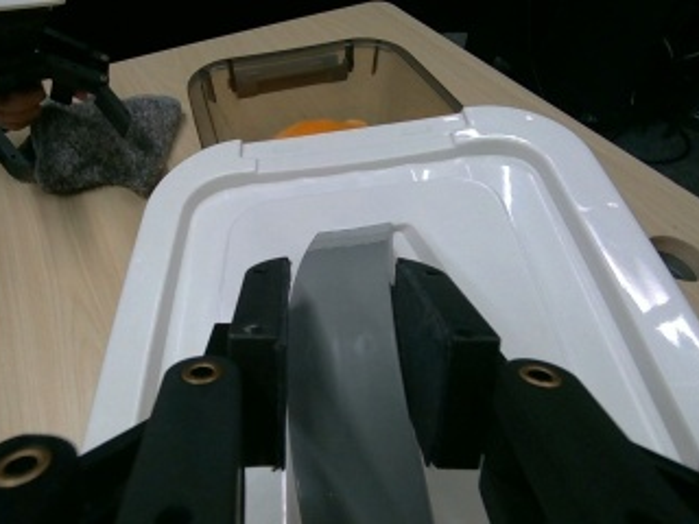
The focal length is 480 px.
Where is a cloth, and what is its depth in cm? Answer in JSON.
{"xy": [84, 158], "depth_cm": 43.4}
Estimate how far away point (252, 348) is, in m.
0.072
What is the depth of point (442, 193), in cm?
18.6
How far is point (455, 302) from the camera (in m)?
0.080
